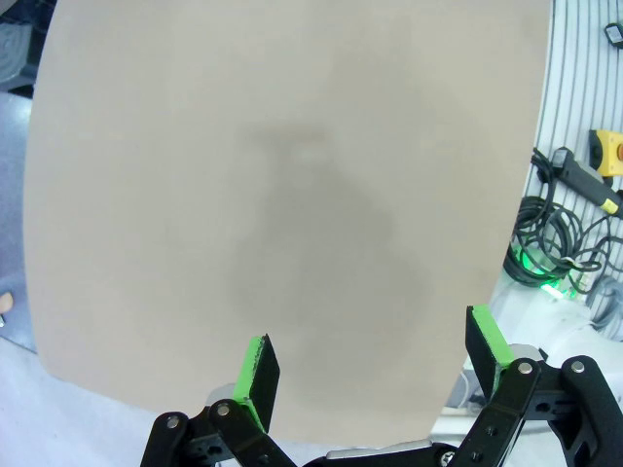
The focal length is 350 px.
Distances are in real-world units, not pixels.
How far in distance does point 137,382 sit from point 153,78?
380 millimetres

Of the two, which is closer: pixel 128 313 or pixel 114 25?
pixel 114 25

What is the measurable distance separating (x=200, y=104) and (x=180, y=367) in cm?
31.1

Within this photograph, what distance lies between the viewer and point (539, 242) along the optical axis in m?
0.472

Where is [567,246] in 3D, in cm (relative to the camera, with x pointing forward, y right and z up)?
(47.2, 41.0, -1.2)

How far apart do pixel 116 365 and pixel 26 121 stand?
1.442m

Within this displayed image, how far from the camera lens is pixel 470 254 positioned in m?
0.382

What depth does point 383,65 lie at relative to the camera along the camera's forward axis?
0.323m

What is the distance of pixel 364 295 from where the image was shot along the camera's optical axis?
1.274 ft

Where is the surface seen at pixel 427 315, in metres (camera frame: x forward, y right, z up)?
(0.400, 0.135, -0.091)

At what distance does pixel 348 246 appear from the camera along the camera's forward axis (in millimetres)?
372

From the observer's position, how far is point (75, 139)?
325mm

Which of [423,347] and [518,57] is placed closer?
[518,57]

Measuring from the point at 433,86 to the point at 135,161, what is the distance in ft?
1.059

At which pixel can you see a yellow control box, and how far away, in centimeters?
(609,157), 43.4 centimeters

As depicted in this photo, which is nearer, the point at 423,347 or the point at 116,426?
the point at 423,347

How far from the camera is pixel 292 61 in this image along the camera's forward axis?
0.319 meters

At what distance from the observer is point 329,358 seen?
409mm
